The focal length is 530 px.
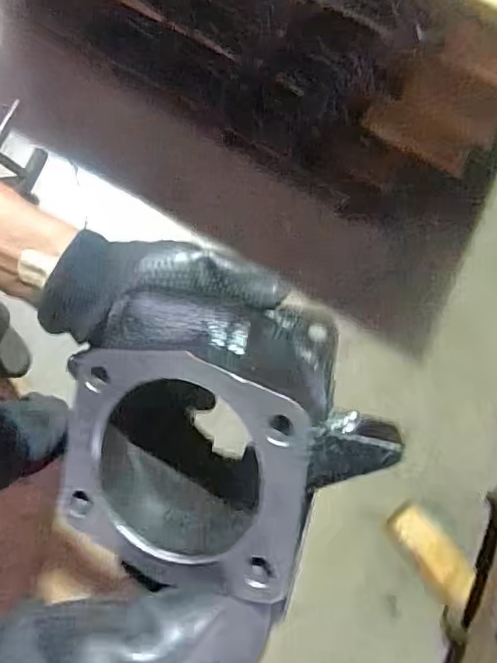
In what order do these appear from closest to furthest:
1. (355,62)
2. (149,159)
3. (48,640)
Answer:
(48,640) < (355,62) < (149,159)

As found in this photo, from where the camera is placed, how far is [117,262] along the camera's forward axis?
313mm

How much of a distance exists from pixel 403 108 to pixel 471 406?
823 mm

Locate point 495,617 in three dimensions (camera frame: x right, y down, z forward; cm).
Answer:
(45.9, 51.8, 130.8)

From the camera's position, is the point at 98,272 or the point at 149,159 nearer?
the point at 98,272

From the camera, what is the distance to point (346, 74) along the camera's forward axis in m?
0.916

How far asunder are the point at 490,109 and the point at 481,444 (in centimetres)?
83.7

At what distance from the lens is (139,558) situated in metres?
0.245

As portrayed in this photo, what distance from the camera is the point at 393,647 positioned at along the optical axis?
140.1cm

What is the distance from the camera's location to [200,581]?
0.241 meters

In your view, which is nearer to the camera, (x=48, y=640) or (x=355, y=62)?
(x=48, y=640)

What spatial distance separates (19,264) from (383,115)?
33.79 inches

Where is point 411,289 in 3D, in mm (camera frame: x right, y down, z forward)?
(388, -133, 1400)

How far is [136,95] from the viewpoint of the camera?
4.149 ft

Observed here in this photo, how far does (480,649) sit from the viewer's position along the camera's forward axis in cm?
130.3

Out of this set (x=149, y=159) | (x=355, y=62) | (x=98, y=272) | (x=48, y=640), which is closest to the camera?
(x=48, y=640)

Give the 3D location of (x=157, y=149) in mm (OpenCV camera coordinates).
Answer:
(-251, -512, 1362)

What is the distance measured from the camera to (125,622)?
0.232m

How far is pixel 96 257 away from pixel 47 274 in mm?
33

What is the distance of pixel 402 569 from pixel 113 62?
135.8cm

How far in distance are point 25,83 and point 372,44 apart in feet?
3.052

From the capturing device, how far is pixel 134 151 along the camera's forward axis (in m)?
1.370
